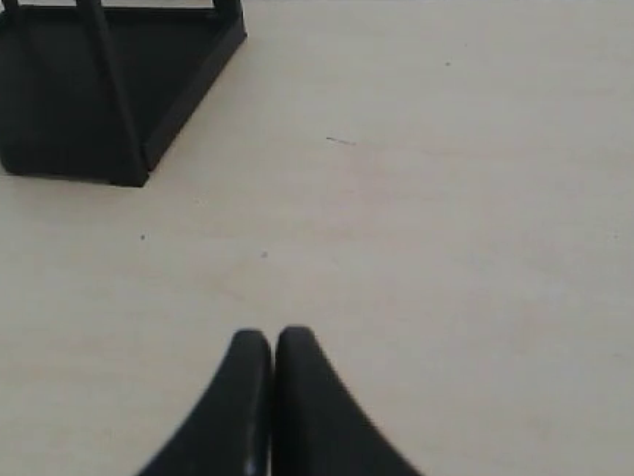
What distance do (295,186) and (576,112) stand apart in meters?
0.196

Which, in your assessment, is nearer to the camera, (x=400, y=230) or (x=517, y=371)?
(x=517, y=371)

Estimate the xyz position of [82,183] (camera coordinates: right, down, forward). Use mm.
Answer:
(-156, -36, 471)

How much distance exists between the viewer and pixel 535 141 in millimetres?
463

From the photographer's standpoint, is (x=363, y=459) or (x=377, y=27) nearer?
(x=363, y=459)

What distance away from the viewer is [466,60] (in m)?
0.556

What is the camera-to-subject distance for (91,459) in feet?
1.020

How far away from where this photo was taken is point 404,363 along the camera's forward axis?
0.337 meters

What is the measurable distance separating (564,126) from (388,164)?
118mm

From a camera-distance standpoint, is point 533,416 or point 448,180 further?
point 448,180

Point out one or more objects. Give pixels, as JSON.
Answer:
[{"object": "rack", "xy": [90, 88]}]

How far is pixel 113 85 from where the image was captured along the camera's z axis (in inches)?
16.38

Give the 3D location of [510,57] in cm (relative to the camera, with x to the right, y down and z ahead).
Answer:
(14.7, -13.7, 55.1)

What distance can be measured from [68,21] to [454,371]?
50.1cm

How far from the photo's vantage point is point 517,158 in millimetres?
451

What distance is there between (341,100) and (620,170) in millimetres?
193

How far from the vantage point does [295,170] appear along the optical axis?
46.2 cm

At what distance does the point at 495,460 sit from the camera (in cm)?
29.9
